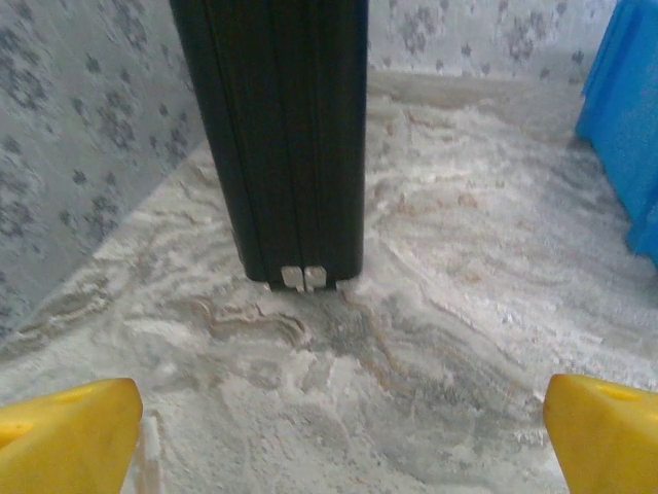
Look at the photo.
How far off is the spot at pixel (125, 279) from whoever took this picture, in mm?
253mm

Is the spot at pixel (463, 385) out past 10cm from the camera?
yes

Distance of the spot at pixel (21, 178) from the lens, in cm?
26.6cm

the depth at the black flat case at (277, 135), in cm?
15.3cm

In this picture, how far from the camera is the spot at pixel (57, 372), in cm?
20.8cm

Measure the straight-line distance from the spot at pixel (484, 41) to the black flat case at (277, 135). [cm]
39.4cm

